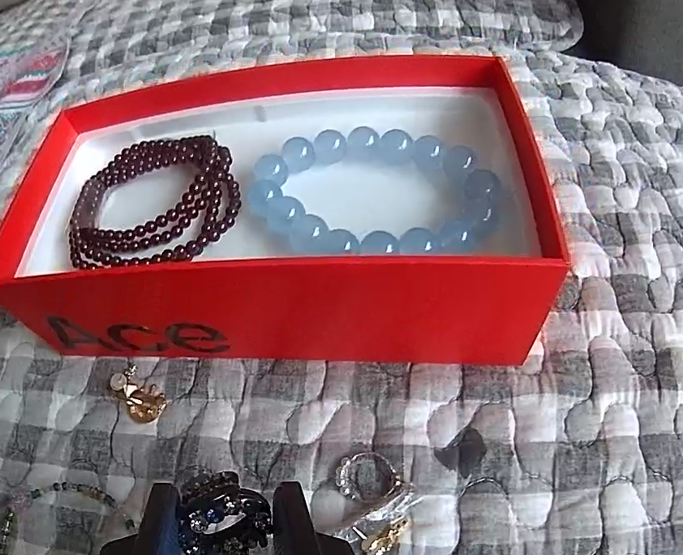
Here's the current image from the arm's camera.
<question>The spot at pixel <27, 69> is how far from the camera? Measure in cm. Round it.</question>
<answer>From the viewpoint of this photo, the spot at pixel <27, 69> is 39cm away.</answer>
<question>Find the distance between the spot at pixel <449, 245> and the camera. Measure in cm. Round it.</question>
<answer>From the lens, the spot at pixel <449, 245> is about 14cm away.</answer>
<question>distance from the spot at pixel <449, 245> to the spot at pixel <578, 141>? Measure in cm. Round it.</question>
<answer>From the spot at pixel <449, 245> to the spot at pixel <578, 141> it is 13cm.</answer>
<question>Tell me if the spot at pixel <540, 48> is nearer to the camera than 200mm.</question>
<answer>Nope</answer>
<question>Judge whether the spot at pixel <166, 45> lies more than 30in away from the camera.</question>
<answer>Nope</answer>
